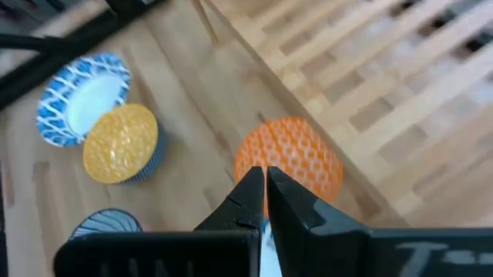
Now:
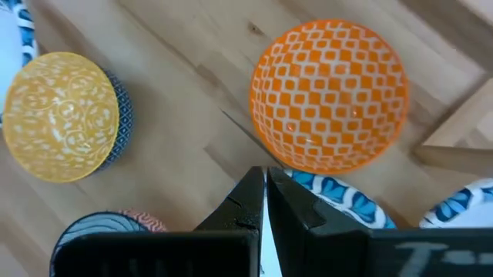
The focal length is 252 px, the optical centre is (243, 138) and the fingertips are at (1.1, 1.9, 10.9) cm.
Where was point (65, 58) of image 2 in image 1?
[139, 109]
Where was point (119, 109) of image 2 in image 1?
[156, 146]
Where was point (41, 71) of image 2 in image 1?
[121, 112]
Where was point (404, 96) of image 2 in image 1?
[338, 175]
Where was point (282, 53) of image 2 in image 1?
[269, 133]
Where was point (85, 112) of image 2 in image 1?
[135, 145]
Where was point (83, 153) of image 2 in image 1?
[122, 171]
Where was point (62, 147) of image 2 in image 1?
[111, 163]
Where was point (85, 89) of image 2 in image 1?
[141, 130]
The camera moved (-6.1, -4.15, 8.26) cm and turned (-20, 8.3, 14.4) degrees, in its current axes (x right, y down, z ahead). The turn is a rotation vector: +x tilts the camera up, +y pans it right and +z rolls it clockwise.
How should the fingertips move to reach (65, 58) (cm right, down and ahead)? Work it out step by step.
Same point in image 1: (139, 109)
Lens distortion: small, but the shift is too small to rely on once the turn is undone
Depth: about 21.6 cm
Right of the camera: about -15.5 cm
Down from the camera: about -6.9 cm
From the fingertips = (right, down, depth) - fingertips = (-15.5, -6.9, 21.6) - (1.1, 1.9, 10.9) = (-16.6, -8.8, 10.7) cm
Between the fingers? no
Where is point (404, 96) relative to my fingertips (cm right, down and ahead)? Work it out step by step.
Same point in image 1: (338, 175)
Lens distortion: small
Corrected for the turn = (338, 175) rotated by (20, -8.3, -14.4) degrees = (295, 67)
Disparity in x = 295 - 404 = -109 px
Pixels from centre = 295 - 243 = 52 px
Depth = (focal length * move right - pixels from centre * move ahead) / disparity = (252 * (-6.1) - 52 * 8.26) / (-109) = (-1537.2 - 429.52) / (-109) = -1966.72 / (-109) = 18.0 cm
Right of the camera: about 11.7 cm
Down from the camera: about -3.1 cm
From the fingertips = (right, down, depth) - fingertips = (11.7, -3.1, 18.0) - (1.1, 1.9, 10.9) = (10.6, -5.0, 7.1) cm
Between the fingers? no
